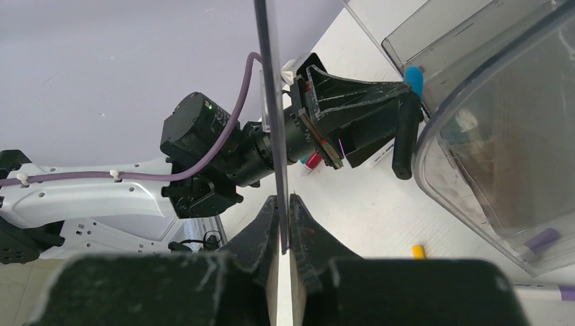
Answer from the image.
Question: Give the depth of the spot at pixel 43,58 relative to the camera. Answer in a sentence.
Answer: Relative to the camera, the spot at pixel 43,58 sits at a depth of 22.7 inches.

Question: Given 41 inches, is the spot at pixel 390,183 nearer the camera than that?
Answer: Yes.

Question: Let me know how far beyond the spot at pixel 329,239 the spot at pixel 371,12 sits along the viewing direction. Answer in a sentence.
Answer: The front-to-back separation from the spot at pixel 329,239 back to the spot at pixel 371,12 is 20.7 inches.

Question: Would you say the spot at pixel 496,256 lies more than 6.3 inches from where the camera is?
Answer: Yes.

Question: Tell me how far into the scene the spot at pixel 154,59 sits, measured from the camera. Answer in a sentence.
Answer: The depth of the spot at pixel 154,59 is 25.3 inches.

Question: From the camera's point of view, is the spot at pixel 321,21 more than 18 inches away?
Answer: Yes.

Question: How far is it from the spot at pixel 496,256 over to the spot at pixel 321,21? Answer in a sentence.
Answer: A straight line from the spot at pixel 496,256 to the spot at pixel 321,21 would be 24.5 inches long.

